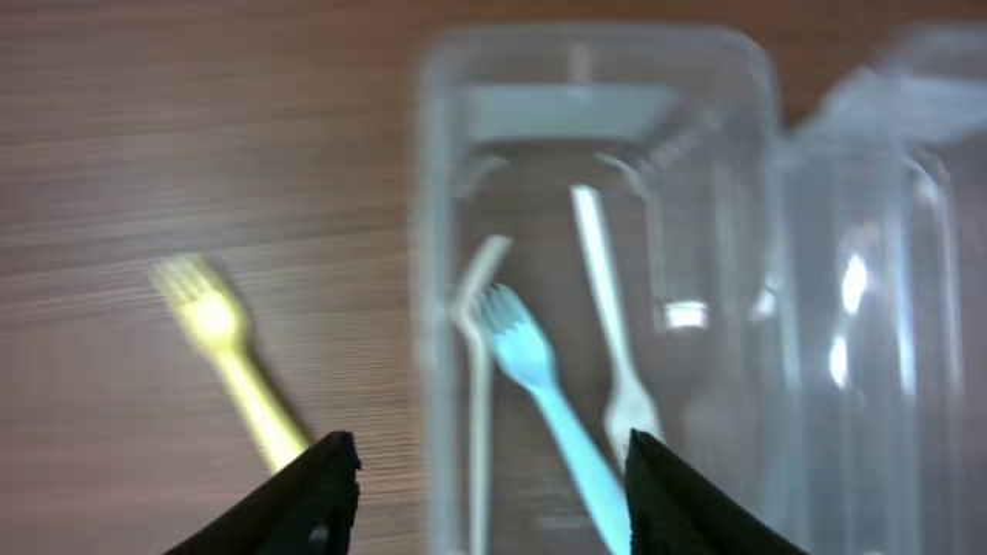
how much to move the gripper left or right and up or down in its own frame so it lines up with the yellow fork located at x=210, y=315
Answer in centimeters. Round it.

It's 15 cm left and 6 cm down.

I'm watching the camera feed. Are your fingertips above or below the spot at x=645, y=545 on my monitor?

The fingertips appear above the spot at x=645, y=545 in the picture.

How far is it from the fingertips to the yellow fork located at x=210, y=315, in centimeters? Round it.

Estimated at 23 cm.

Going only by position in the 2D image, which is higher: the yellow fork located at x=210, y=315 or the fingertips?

The yellow fork located at x=210, y=315 is higher in the 2D image.

